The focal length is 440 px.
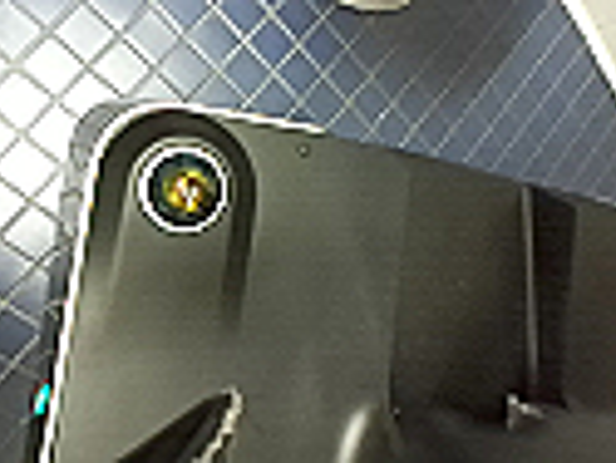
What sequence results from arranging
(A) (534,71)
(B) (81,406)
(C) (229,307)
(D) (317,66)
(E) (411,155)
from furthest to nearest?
(A) (534,71)
(D) (317,66)
(E) (411,155)
(C) (229,307)
(B) (81,406)

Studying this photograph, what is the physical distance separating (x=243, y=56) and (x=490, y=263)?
0.391m

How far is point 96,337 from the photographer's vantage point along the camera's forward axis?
9.64 inches

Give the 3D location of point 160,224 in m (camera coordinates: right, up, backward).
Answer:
(-0.087, 0.004, -0.255)

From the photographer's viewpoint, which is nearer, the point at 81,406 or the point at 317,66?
the point at 81,406

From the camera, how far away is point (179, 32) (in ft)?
1.765

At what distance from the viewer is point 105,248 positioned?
0.248m

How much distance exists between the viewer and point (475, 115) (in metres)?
0.738

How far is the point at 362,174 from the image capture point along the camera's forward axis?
33.5cm

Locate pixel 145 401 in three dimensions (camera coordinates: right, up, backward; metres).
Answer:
(-0.097, -0.101, -0.255)

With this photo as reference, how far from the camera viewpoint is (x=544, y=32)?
0.787 m

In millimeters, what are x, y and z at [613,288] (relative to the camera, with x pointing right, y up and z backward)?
(302, -57, -450)

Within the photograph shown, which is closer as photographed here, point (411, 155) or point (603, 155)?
point (411, 155)

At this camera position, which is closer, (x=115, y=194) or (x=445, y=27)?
(x=115, y=194)

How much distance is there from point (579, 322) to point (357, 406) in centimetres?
25.0

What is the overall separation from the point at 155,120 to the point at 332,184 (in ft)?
0.424

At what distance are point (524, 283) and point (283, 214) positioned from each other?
0.914 feet

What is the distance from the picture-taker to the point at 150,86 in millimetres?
526

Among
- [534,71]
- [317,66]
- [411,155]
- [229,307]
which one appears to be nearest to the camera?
[229,307]

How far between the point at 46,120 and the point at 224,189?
1.073 feet

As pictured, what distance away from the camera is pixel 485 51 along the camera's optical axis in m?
0.738

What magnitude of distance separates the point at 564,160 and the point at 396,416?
2.227ft

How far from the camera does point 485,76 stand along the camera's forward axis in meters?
0.741
